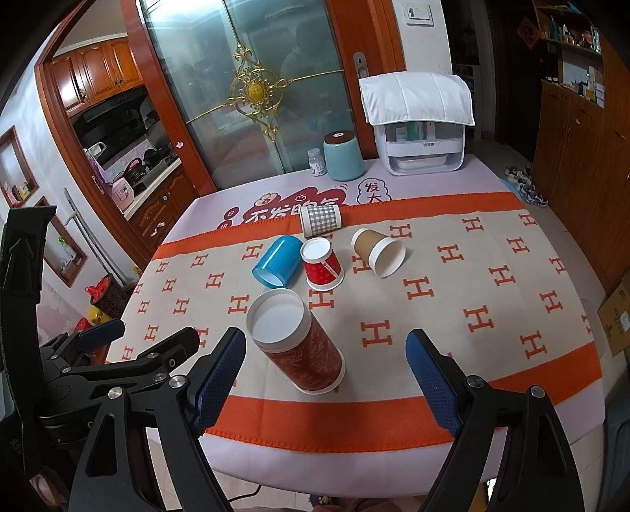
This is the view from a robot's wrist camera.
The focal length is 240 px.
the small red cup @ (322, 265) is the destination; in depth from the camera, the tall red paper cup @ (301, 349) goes farther
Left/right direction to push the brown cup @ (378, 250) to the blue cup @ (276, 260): left.
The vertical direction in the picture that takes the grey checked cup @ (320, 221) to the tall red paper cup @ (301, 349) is down.
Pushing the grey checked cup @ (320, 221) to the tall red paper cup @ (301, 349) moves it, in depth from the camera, closer
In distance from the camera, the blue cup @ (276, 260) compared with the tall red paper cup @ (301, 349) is farther.
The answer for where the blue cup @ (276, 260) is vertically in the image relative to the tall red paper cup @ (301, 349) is up.
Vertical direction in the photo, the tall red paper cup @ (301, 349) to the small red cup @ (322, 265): up.
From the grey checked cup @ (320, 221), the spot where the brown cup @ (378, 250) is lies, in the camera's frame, 4 inches right, 3 inches down and 5 inches back.
